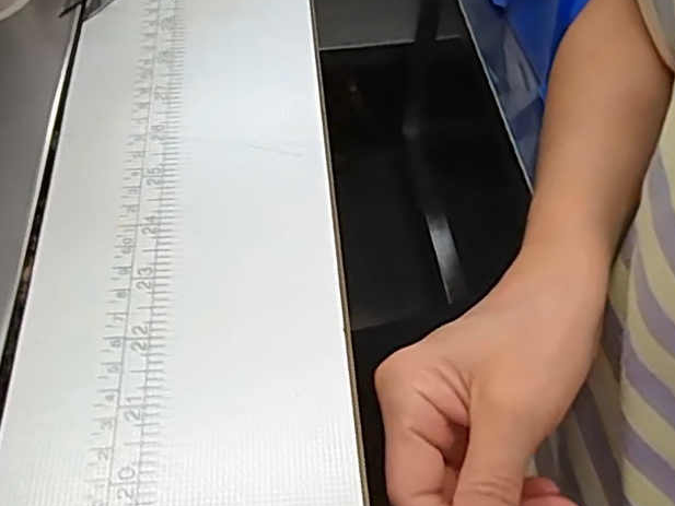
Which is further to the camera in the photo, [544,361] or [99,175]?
[99,175]

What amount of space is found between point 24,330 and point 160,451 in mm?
70

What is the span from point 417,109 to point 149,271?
90.4cm

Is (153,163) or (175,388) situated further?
(153,163)

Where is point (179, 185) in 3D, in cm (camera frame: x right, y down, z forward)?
(-6.8, -2.9, 29.0)

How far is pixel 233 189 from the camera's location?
294mm

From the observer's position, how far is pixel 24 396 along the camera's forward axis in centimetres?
23.5

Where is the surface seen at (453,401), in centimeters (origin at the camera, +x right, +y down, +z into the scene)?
(3.8, 5.0, 23.7)

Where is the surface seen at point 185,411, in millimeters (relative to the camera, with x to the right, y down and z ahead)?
(-53, 54, 237)

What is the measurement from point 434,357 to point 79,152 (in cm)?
17.7

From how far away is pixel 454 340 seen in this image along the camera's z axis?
24.4 cm

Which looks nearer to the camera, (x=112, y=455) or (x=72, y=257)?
(x=112, y=455)

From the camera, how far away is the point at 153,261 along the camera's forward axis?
0.268m

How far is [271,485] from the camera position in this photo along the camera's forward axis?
0.739ft

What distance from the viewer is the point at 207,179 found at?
0.967ft

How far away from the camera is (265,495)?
8.78 inches

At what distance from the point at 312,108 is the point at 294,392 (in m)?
0.135

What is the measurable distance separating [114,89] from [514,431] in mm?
230

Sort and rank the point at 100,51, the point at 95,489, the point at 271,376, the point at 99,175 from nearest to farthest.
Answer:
the point at 95,489, the point at 271,376, the point at 99,175, the point at 100,51

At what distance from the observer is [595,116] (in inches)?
12.54

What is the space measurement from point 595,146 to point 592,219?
0.157ft

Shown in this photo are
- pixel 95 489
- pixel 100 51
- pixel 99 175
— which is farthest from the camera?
pixel 100 51

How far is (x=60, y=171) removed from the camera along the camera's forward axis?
11.39 inches
